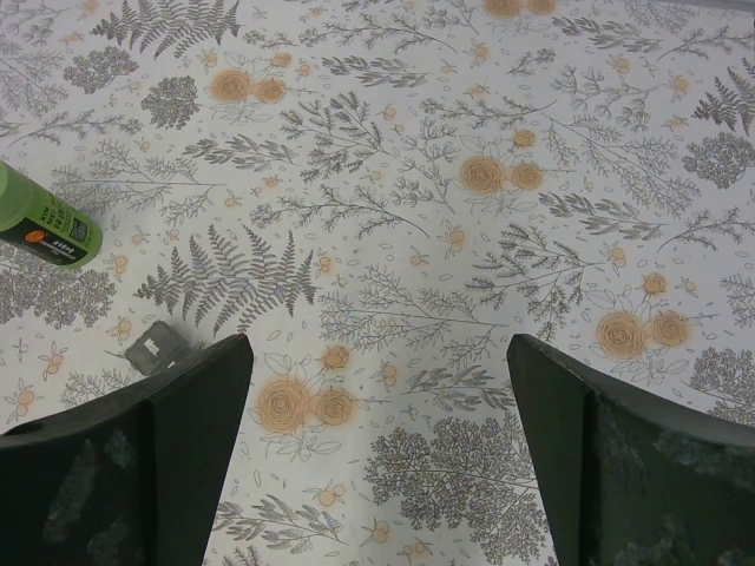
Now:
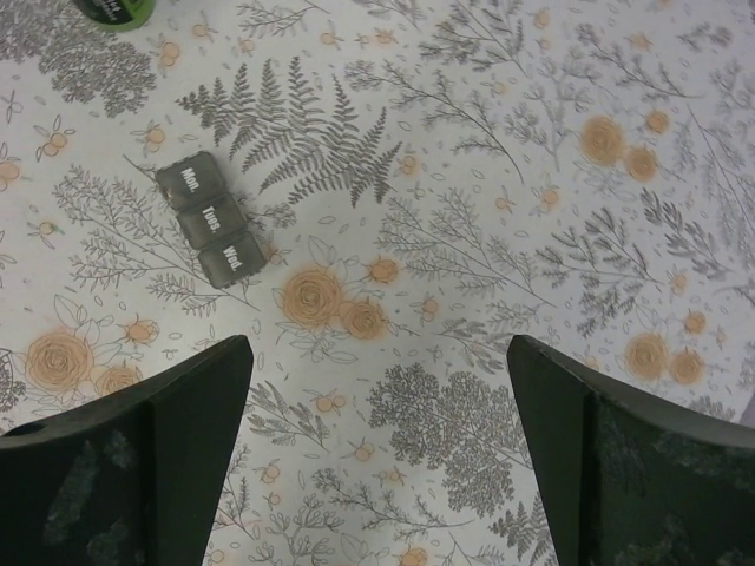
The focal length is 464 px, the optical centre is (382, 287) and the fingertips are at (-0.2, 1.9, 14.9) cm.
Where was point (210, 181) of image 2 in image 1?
[167, 342]
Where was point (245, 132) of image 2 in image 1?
[190, 295]
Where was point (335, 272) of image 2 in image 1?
[295, 375]
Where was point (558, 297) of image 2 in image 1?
[505, 316]
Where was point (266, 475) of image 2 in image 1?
out of view
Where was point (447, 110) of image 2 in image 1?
[340, 209]
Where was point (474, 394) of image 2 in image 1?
[464, 436]
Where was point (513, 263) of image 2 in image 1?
[449, 304]
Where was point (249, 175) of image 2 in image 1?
[202, 325]
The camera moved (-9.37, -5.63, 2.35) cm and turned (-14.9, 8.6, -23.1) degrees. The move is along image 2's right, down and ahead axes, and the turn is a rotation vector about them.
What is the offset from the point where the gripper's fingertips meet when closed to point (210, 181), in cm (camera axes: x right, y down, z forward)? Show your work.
In image 1: (167, 342)
Lens distortion: small
Without the rotation = (167, 342) rotated by (14.9, -8.6, 23.1) degrees = (89, 108)
Shift in x = 89 − 210 = -121 px
Pixels from centre = 89 − 382 = -293 px
Depth = (focal length × move right − pixels from centre × move ahead) ÷ shift = (464 × (-9.37) − (-293) × 2.35) ÷ (-121) = (-4347.68 − (-688.55)) ÷ (-121) = -3659.13 ÷ (-121) = 30.2 cm
Right of the camera = (x − centre x) × depth ÷ focal length = (210 − 382) × 30.2 ÷ 464 = -11.2 cm
Down from the camera = (y − centre y) × depth ÷ focal length = (181 − 287) × 30.2 ÷ 464 = -6.9 cm
Offset = (right, down, depth) − fingertips = (-11.2, -6.9, 30.2) − (-0.2, 1.9, 14.9) = (-11.0, -8.8, 15.3) cm
Would the fingertips close on that exact spot? no
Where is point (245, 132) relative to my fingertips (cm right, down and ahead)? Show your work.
In image 1: (190, 295)
Lens distortion: small
Without the rotation = (190, 295) rotated by (14.9, -8.6, 23.1) degrees = (131, 68)
Shift in x = 131 − 245 = -114 px
Pixels from centre = 131 − 382 = -251 px
Depth = (focal length × move right − pixels from centre × move ahead) ÷ shift = (464 × (-9.37) − (-251) × 2.35) ÷ (-114) = (-4347.68 − (-589.85)) ÷ (-114) = -3757.83 ÷ (-114) = 33.0 cm
Right of the camera = (x − centre x) × depth ÷ focal length = (245 − 382) × 33.0 ÷ 464 = -9.7 cm
Down from the camera = (y − centre y) × depth ÷ focal length = (132 − 287) × 33.0 ÷ 464 = -11.0 cm
Offset = (right, down, depth) − fingertips = (-9.7, -11.0, 33.0) − (-0.2, 1.9, 14.9) = (-9.5, -12.9, 18.1) cm
Would the fingertips close on that exact spot? no
